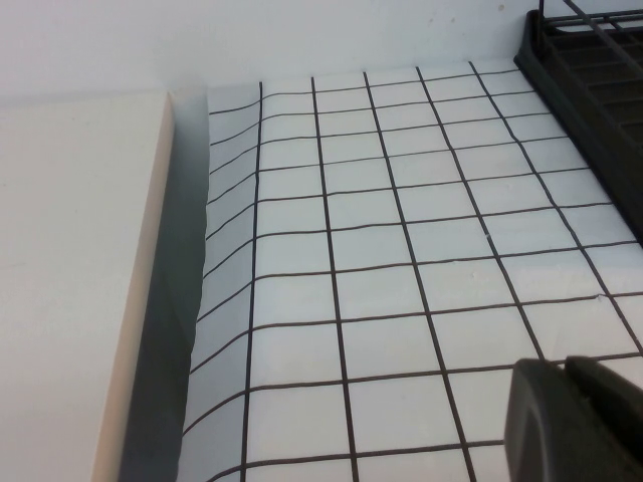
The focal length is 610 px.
distance camera to point (276, 226): 42.3 cm
distance from the pale block seen at (69, 271) to point (276, 226): 13.8 cm
depth reading for the pale block seen at (69, 271): 40.1 cm
the gridded table seen at (402, 261) depth (from camera): 38.6 cm
nearer the camera, point (246, 211) or point (211, 33): point (246, 211)
point (24, 207) depth estimate: 46.2 cm
range to point (74, 253): 41.5 cm
range to point (457, 312): 35.0 cm
